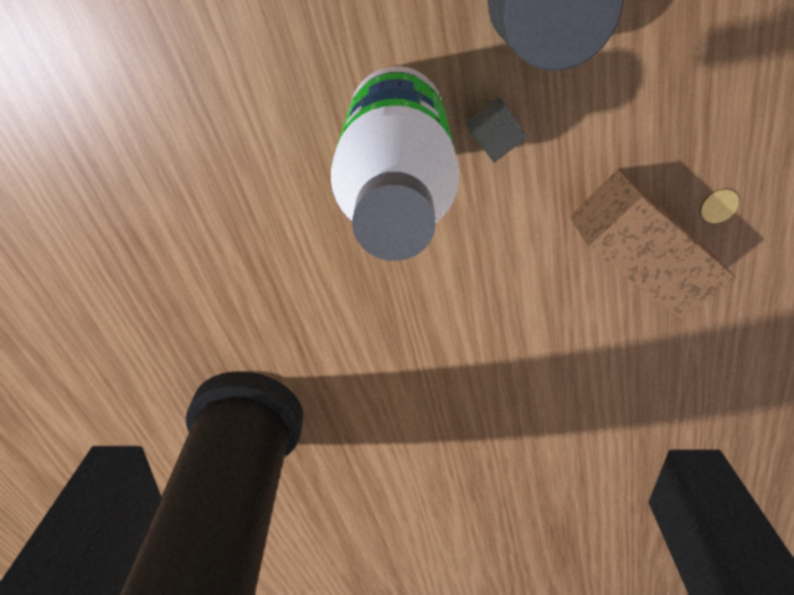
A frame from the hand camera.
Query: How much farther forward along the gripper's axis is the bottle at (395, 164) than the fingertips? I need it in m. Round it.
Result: 0.13 m
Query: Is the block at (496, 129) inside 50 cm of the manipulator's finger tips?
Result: yes
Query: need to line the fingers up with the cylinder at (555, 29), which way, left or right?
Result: right
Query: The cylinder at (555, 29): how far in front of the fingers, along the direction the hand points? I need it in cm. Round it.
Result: 19 cm
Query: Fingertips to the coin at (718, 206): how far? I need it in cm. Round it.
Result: 32 cm
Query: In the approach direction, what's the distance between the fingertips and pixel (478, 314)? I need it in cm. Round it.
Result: 25 cm
